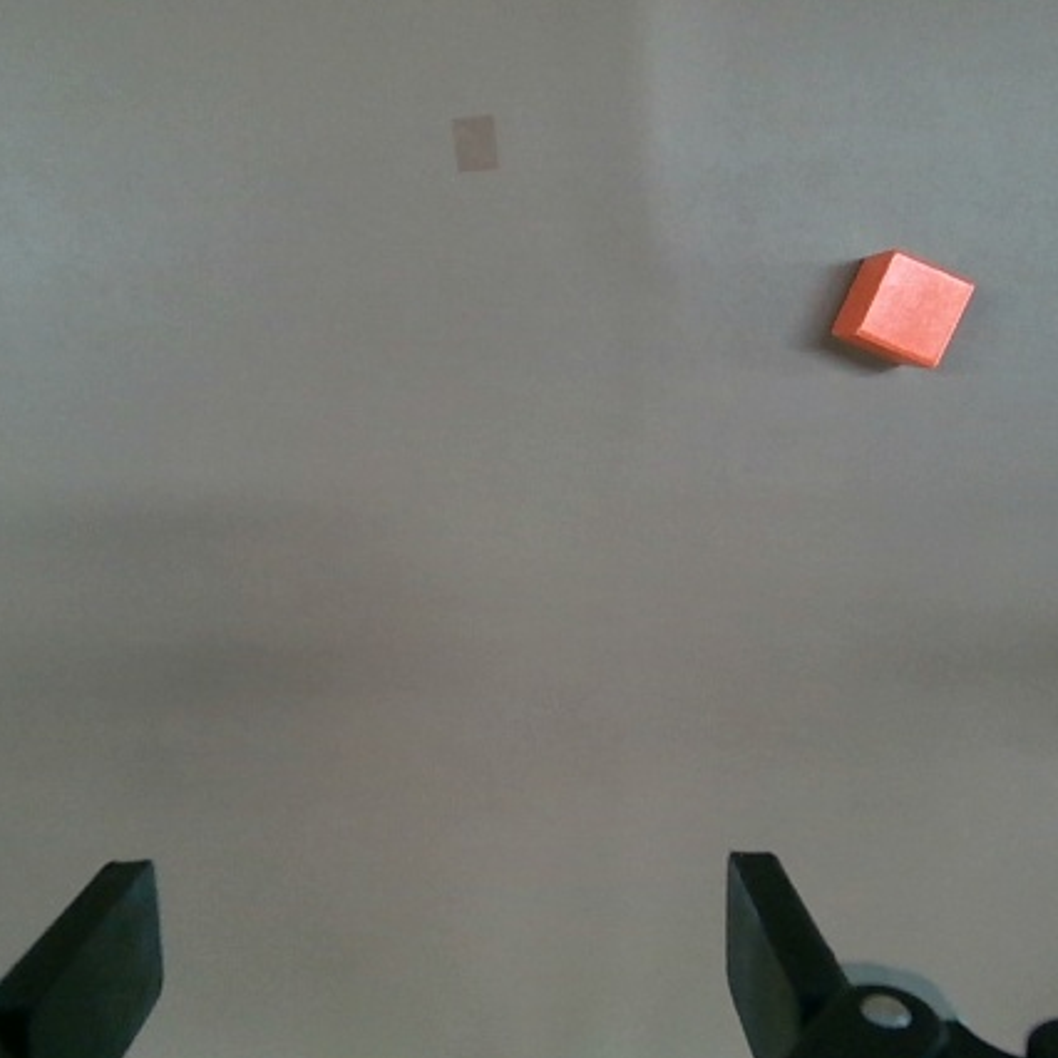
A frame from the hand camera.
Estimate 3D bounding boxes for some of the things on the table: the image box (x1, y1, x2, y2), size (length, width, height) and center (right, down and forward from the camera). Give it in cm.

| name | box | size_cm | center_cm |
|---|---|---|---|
| red cube | [832, 248, 974, 368] | [5.5, 5.3, 4.2] | [20.5, -12.2, 54.1] |

